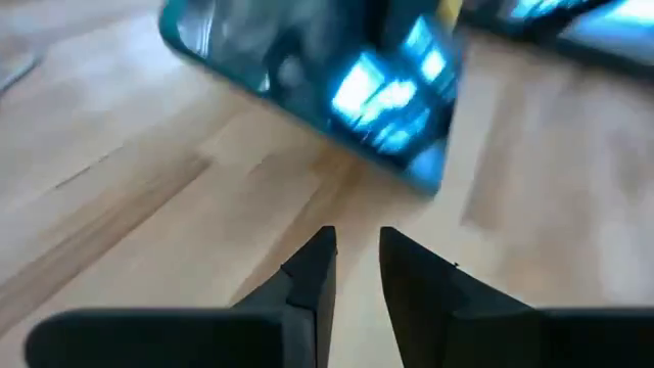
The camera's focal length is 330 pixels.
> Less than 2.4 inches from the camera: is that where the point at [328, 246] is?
No
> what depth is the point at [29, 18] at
337 millimetres
